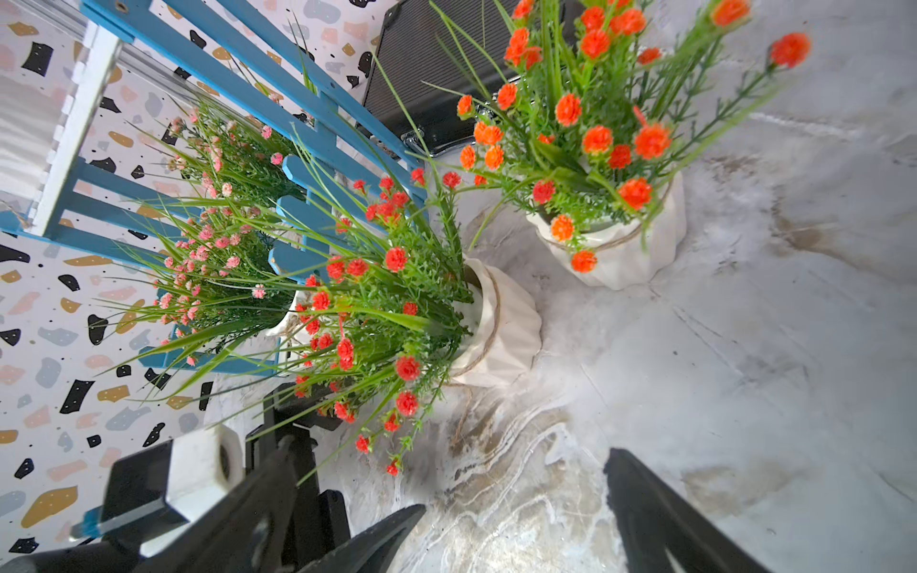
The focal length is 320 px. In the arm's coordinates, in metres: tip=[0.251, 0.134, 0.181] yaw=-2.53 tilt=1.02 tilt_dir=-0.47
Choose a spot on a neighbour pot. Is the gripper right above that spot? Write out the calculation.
Neighbour pot: at (628, 263)
Where the gripper would land: (603, 446)
Offset right in the picture: about 0.042 m
Offset up in the picture: about 0.100 m
Picture right, in the arm's axes = (cos(yaw), sin(yaw)) = (cos(-2.53), sin(-2.53)) = (-0.819, -0.574)
Picture up, in the arm's axes = (-sin(yaw), cos(yaw)) = (0.574, -0.819)
Move = offset right * picture right + offset up * picture up = 0.042 * (-0.819, -0.574) + 0.100 * (0.574, -0.819) = (0.023, -0.106) m
New position = tip + move = (0.251, 0.134) + (0.023, -0.106) = (0.274, 0.028) m
Length of the move = sqrt(0.023^2 + (-0.106)^2) = 0.108 m
Lined up (within 0.02 m)? 0.108 >= 0.02, so no
